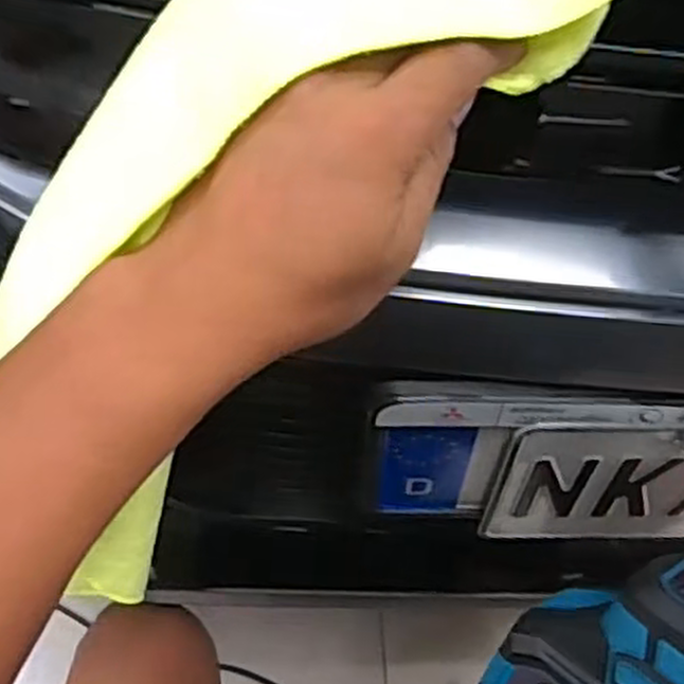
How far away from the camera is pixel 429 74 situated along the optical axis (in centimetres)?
26.6

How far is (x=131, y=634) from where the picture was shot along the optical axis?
0.655 meters

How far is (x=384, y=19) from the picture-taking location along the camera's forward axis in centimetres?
28.4

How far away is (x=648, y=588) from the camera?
0.283 m

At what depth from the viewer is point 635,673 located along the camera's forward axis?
276 mm

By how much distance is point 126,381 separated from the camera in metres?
0.263

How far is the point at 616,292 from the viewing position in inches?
15.37

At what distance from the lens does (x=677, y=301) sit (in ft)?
1.233

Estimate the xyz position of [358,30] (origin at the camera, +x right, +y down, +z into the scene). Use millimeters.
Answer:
(6, -95, 284)

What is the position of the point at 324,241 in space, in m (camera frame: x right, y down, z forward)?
(-0.005, -0.029, 0.261)

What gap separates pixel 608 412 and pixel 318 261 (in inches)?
7.59

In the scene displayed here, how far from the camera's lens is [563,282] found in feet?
1.307

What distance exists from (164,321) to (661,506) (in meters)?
0.323

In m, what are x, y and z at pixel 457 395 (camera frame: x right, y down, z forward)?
(0.054, 0.025, 0.385)
